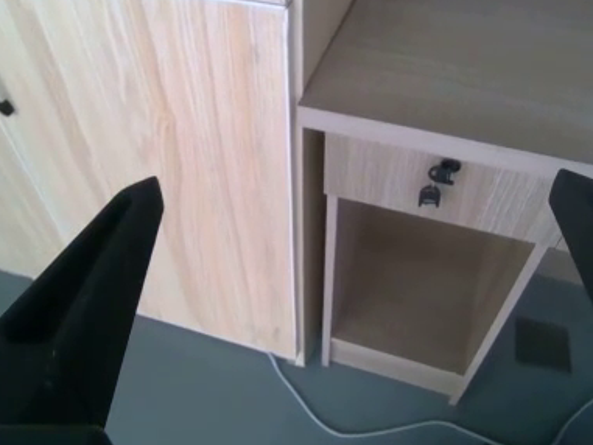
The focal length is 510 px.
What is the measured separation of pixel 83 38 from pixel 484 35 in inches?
19.37

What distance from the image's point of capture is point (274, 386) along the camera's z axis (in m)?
1.109

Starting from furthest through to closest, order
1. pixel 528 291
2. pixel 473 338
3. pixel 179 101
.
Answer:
pixel 528 291 → pixel 473 338 → pixel 179 101

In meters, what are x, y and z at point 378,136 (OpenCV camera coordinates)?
(0.090, -0.093, 0.548)

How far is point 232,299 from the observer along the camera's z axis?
951mm

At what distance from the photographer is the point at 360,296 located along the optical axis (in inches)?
42.99

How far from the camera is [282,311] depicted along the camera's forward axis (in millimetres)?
928

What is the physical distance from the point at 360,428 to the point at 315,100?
2.470 feet

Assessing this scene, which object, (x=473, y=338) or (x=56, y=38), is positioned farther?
(x=473, y=338)

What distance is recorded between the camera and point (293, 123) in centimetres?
58.3

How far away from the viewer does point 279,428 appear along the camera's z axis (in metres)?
1.056

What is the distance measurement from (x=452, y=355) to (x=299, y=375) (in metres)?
0.332

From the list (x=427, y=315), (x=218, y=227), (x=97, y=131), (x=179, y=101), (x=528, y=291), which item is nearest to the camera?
(x=179, y=101)

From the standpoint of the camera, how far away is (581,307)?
46.28 inches

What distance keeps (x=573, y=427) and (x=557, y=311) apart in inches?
10.17

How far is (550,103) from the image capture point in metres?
0.558

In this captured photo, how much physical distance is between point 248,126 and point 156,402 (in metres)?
0.743

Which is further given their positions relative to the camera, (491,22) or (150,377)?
(150,377)

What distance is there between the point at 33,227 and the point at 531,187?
0.892m

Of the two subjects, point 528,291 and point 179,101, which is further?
point 528,291

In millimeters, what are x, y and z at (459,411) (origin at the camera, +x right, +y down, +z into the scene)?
(345, 400, 1064)

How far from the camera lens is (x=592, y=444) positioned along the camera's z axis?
101.7 cm

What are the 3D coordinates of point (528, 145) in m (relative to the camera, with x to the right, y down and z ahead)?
(0.240, -0.079, 0.515)
